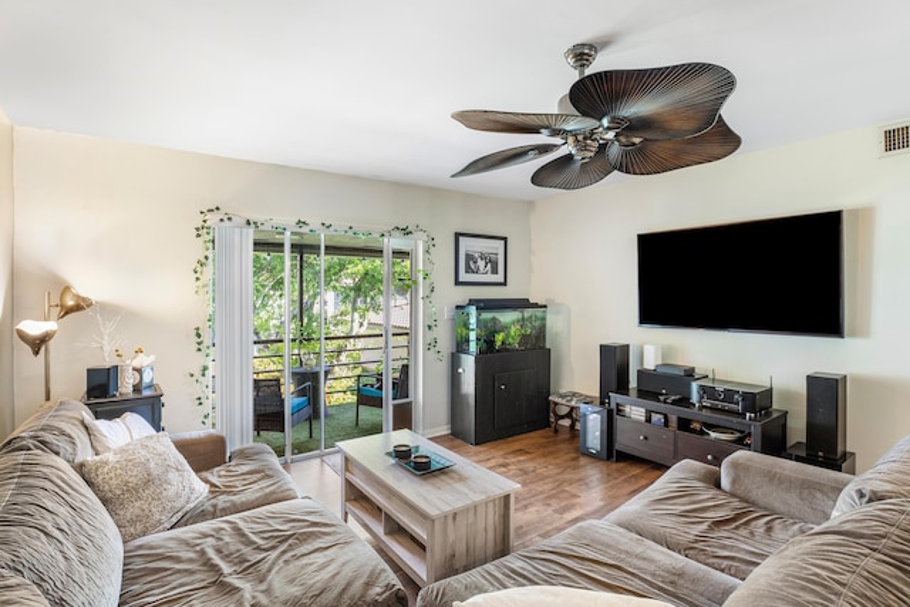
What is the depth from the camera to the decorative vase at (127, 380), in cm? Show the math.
Edge pixels: (126, 361), (126, 394)
True span parallel to the image plane ≈ 21.9 cm
Apparent span = 394 - 361 = 33 px
Focal length ≈ 440 px
Distance = focal length * true span / apparent span = 440 * 21.9 / 33 = 292.0 cm
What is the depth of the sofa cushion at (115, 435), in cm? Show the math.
Edge pixels: (87, 432), (157, 432)
True span parallel to the image plane ≈ 33.7 cm
Apparent span = 157 - 87 = 70 px
Distance = focal length * true span / apparent span = 440 * 33.7 / 70 = 211.8 cm
